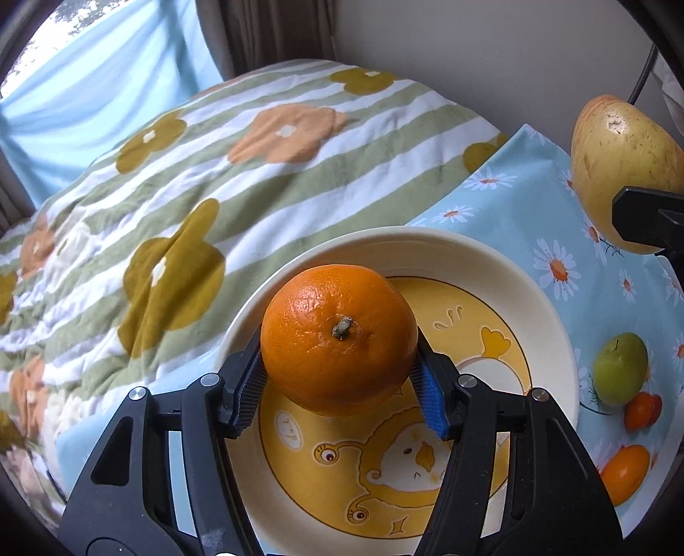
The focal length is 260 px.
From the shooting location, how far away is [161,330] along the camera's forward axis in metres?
0.320

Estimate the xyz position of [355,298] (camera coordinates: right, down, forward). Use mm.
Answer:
(5, 12, 82)

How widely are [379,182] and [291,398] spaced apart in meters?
0.437

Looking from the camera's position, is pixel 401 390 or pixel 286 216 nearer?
pixel 401 390

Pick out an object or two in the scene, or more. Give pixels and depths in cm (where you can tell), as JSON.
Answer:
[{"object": "apple", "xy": [620, 167]}, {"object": "light blue daisy-print cloth", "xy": [513, 205], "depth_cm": 20.0}, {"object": "cream plate", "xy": [504, 269], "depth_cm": 13.2}, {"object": "red-orange small fruit", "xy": [641, 410]}, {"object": "orange oval fruit", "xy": [626, 472]}, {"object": "small green fruit", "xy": [620, 368]}]

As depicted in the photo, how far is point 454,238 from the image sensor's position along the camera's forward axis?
140mm

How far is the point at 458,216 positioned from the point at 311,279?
0.156 meters

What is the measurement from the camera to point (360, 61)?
0.913m

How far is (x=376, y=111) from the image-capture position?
1.875ft

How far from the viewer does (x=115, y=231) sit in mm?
440

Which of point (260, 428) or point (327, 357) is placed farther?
point (260, 428)

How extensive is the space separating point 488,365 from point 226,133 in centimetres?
69.7

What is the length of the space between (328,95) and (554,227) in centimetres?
68.1

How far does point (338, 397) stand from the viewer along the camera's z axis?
0.073 metres

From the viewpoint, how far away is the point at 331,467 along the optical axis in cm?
10.6

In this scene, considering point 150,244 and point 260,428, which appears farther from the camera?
point 150,244

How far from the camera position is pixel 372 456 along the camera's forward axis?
0.109 metres

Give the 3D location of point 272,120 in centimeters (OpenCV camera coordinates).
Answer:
(-16.9, -34.8, 57.1)
